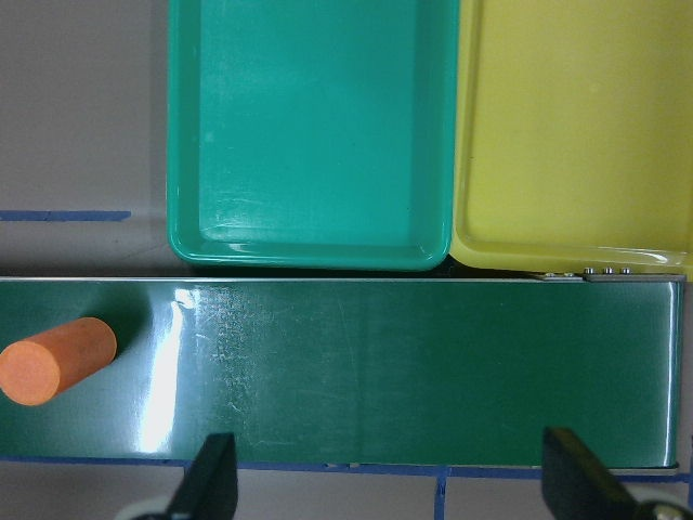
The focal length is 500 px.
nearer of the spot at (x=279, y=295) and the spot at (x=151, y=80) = The spot at (x=279, y=295)
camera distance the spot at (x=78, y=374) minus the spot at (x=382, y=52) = -8.5 centimetres
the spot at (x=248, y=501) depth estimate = 48.3 centimetres
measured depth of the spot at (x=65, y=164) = 47.4 centimetres
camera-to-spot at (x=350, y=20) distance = 45.0 centimetres
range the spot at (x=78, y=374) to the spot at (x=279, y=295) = 15.6 centimetres
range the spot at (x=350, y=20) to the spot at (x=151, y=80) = 19.1 centimetres
